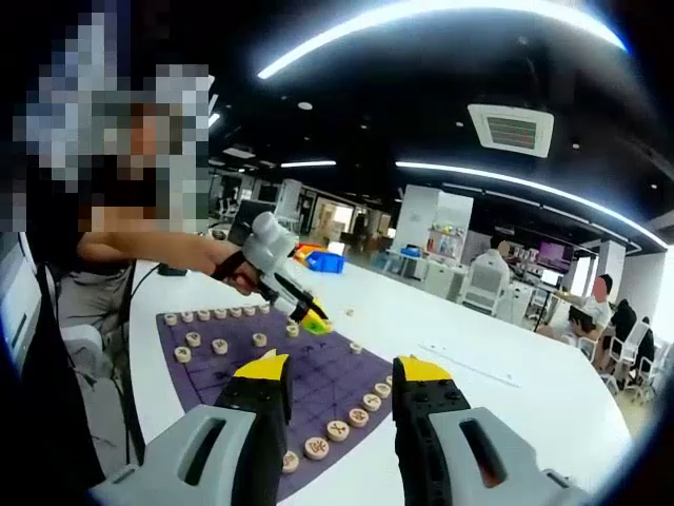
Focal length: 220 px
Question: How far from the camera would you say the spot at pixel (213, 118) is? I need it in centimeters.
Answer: 327.5 cm.

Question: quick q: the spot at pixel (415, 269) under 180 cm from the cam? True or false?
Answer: False.

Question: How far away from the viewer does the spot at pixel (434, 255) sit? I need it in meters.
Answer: 3.651 m.

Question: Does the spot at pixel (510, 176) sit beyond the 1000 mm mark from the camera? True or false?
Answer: True.

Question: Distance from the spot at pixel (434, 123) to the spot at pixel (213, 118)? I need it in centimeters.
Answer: 402.5 cm.

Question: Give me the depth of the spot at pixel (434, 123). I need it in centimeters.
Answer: 237.0 cm.

